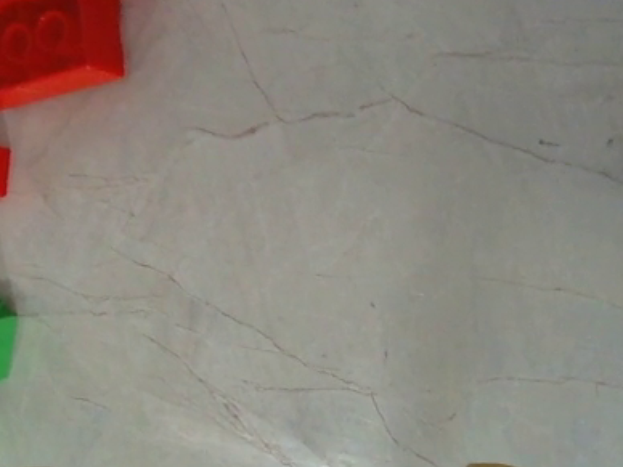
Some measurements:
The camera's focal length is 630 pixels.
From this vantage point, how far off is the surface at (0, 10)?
Depth: 210 mm.

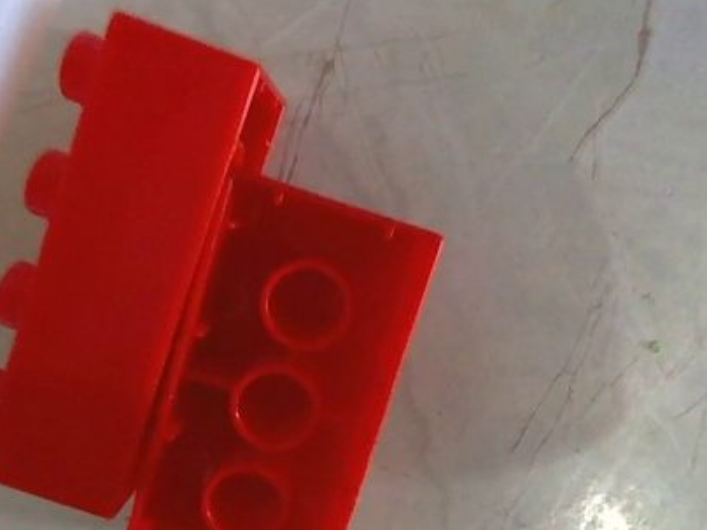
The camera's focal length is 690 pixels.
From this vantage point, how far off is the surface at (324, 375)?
Depth: 101 mm.

